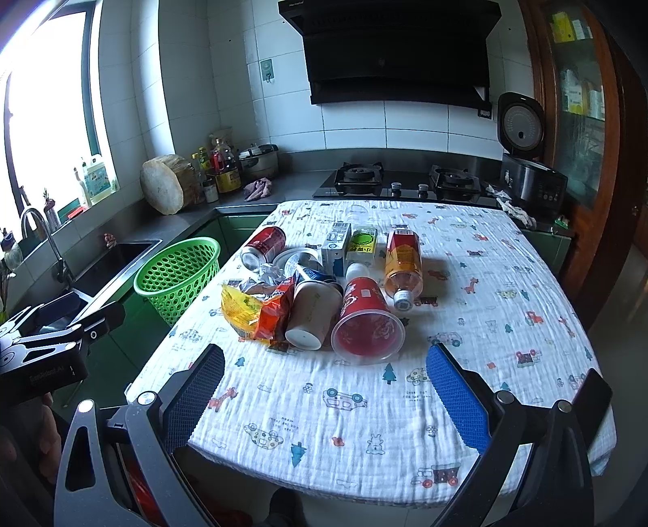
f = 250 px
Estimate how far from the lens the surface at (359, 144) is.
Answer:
~117.6 cm
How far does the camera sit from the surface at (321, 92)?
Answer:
~99.2 cm
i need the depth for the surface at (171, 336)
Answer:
~38.8 cm
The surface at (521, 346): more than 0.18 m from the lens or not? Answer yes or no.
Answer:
yes
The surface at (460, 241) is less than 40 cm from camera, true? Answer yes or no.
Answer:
no
